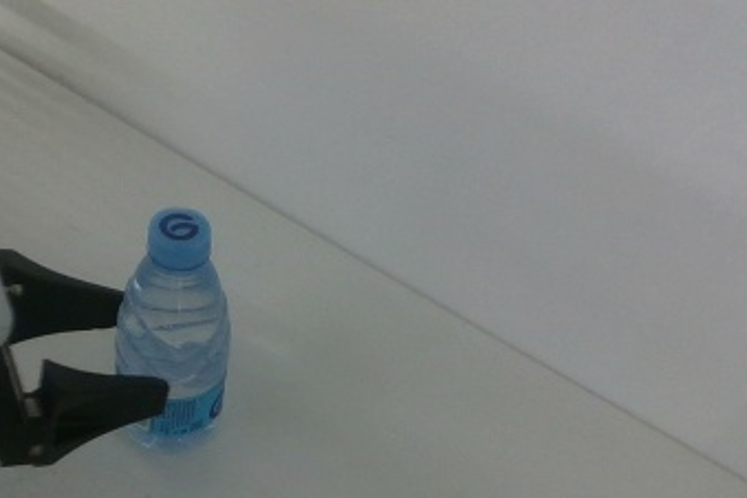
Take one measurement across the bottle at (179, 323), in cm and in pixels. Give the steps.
Real size ~ 6.1 cm
Endpoints: (117, 323), (228, 323)
Size in pixels = 228 - 117 = 111 px
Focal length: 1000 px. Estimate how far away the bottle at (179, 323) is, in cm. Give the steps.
Distance from the camera = focal length * real size / size in pixels = 1000 * 6.1 / 111 = 55.0 cm
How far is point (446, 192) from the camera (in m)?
0.66
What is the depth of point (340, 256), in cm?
74.0
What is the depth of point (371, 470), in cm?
63.3
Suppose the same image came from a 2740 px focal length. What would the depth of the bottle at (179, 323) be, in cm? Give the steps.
Distance from the camera = focal length * real size / size in pixels = 2740 * 6.1 / 111 = 150.6 cm
